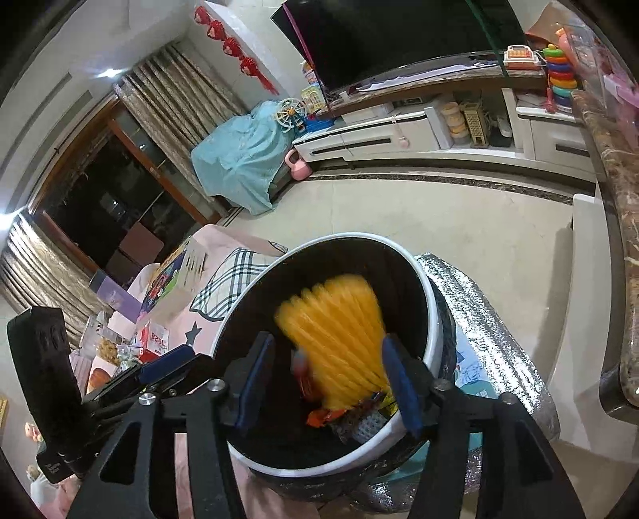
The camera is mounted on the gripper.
Pixel (x=153, y=97) from pixel (x=116, y=236), distance (millimeters)? about 2156 mm
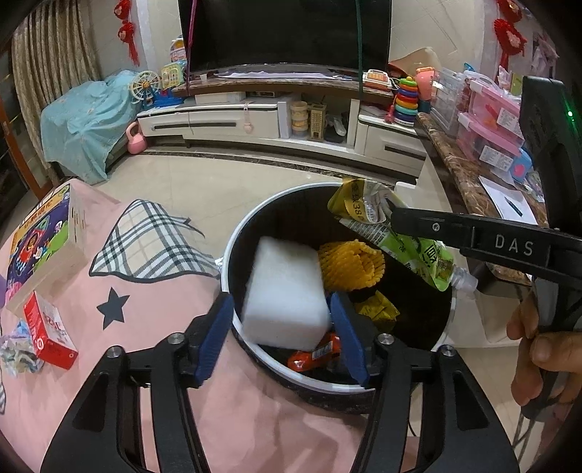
Pixel (x=220, y=366) from pixel (x=358, y=200), distance (millimeters)? about 161 mm
